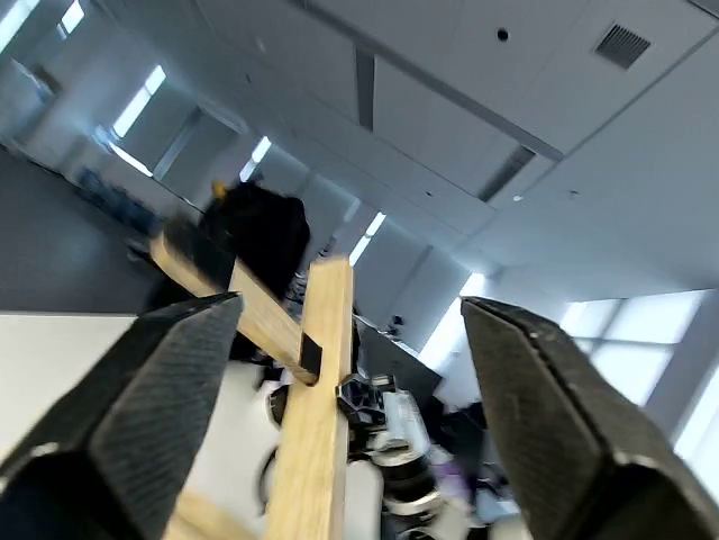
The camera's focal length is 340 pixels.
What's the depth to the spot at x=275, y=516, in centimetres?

Close to 21.2 cm.

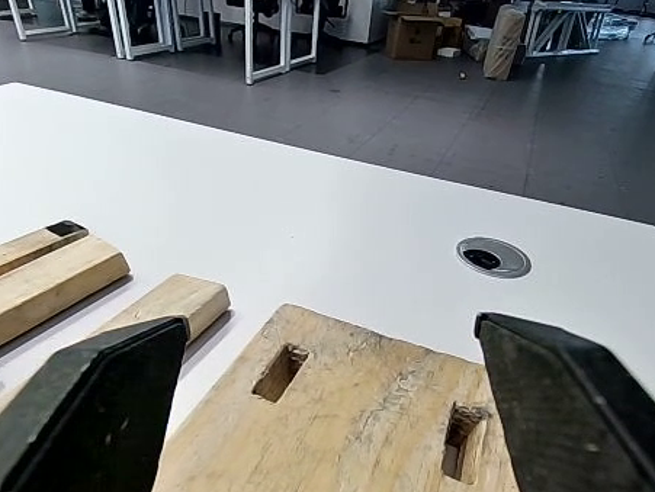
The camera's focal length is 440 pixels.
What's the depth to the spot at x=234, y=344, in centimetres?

Close to 25.2 cm.

